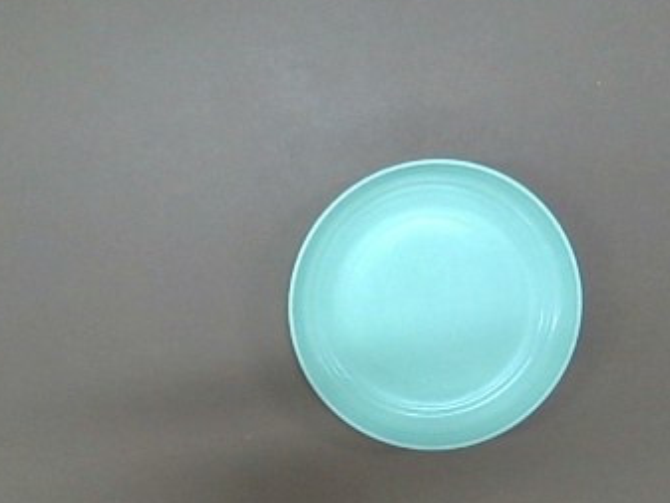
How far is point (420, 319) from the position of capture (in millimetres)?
535

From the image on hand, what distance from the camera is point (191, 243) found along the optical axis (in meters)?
0.534

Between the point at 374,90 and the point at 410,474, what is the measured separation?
0.271 m

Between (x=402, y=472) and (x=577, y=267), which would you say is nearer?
(x=577, y=267)

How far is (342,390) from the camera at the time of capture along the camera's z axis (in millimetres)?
528

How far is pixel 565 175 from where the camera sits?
0.538 m

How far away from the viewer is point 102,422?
0.541 meters

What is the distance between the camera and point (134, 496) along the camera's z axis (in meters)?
0.544

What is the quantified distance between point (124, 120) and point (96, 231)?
0.079 m

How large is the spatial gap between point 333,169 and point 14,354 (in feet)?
0.848

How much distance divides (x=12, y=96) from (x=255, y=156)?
16.9cm

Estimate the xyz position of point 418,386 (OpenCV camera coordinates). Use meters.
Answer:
(0.058, 0.095, 0.538)

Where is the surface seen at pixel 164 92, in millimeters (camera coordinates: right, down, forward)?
(-116, -107, 528)

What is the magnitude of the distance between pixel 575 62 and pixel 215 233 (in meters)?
0.272

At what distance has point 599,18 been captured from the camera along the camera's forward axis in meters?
0.531

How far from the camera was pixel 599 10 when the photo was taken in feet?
1.742

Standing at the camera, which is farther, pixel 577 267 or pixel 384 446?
pixel 384 446

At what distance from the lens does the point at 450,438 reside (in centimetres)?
52.9

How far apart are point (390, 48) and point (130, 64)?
0.578 feet

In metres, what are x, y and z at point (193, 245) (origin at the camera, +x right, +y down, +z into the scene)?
(-0.098, -0.004, 0.534)
